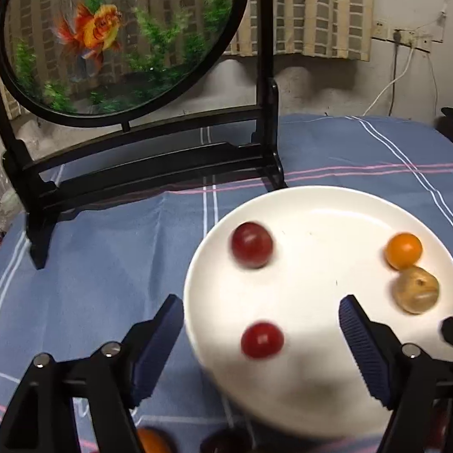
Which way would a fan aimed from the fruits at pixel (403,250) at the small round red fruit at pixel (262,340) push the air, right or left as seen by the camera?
left
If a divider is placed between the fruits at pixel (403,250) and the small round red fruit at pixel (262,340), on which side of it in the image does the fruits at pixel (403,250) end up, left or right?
right
